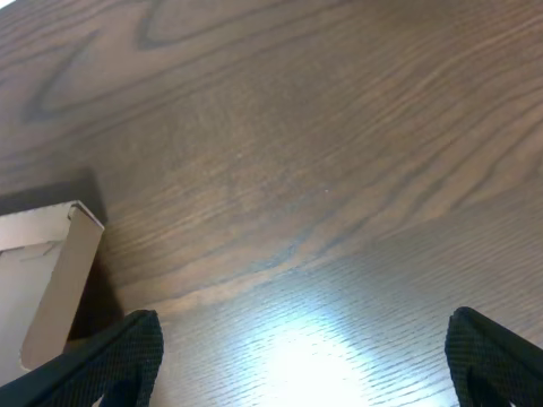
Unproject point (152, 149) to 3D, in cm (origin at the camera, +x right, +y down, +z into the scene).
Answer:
(-11.3, -5.2, 36.1)

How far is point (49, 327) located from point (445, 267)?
314 mm

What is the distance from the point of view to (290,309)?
34.3 centimetres

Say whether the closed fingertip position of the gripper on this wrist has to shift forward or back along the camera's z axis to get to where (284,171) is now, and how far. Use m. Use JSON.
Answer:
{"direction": "forward", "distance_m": 0.241}

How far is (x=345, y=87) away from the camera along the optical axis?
32.0 cm

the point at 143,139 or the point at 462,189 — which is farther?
the point at 143,139

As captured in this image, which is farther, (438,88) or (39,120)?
(39,120)

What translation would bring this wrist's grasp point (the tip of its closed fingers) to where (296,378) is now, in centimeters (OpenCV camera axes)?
(1.7, 13.1, 25.1)

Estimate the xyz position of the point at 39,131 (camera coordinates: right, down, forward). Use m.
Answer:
(-0.231, -0.072, 0.385)

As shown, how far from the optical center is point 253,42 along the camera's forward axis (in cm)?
33.4

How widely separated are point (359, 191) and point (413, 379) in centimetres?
17.8

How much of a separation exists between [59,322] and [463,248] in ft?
1.072

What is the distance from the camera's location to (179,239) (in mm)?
361

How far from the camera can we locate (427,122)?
307 mm

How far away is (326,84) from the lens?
1.060 ft

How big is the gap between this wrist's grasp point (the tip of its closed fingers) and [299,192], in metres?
0.244

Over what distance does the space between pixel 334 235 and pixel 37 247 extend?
0.881 feet

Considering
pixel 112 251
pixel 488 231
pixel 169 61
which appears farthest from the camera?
pixel 112 251

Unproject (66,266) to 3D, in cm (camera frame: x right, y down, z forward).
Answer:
(-15.6, 4.8, 29.3)

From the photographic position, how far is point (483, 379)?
0.243 ft

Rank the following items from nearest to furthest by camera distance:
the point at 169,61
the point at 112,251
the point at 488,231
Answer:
the point at 488,231, the point at 169,61, the point at 112,251

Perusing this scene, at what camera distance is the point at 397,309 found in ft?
1.057

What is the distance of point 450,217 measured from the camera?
12.12 inches

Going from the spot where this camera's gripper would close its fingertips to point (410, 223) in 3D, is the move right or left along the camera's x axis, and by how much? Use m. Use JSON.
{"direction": "right", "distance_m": 0.115}

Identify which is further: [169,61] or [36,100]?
[36,100]

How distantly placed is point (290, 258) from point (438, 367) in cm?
16.6

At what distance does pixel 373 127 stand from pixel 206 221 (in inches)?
6.96
